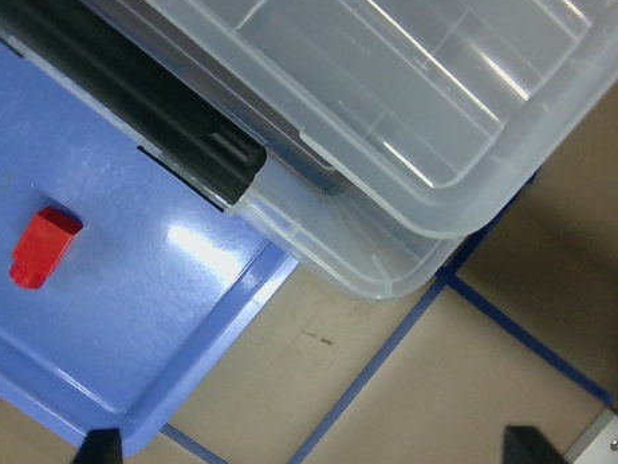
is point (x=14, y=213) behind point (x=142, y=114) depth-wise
yes
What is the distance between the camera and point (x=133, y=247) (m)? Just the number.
0.471
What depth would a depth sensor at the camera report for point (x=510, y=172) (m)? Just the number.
0.314
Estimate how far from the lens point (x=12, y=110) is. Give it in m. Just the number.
0.437
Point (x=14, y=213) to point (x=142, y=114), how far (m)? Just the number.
0.225
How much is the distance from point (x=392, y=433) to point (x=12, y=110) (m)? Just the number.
0.398
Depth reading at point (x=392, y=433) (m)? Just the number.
0.537
